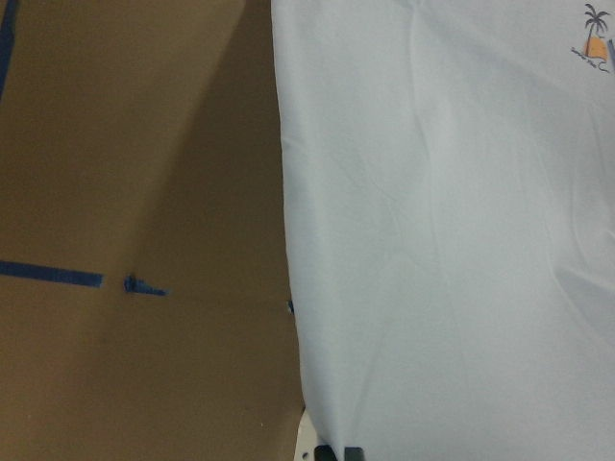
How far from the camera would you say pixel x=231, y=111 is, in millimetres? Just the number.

361

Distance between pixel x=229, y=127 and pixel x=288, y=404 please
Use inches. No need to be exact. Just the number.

9

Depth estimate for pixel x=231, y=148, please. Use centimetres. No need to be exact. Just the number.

36

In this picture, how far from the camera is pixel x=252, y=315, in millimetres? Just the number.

367

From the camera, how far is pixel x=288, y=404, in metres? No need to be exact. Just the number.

0.37

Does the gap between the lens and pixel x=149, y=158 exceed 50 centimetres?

No.

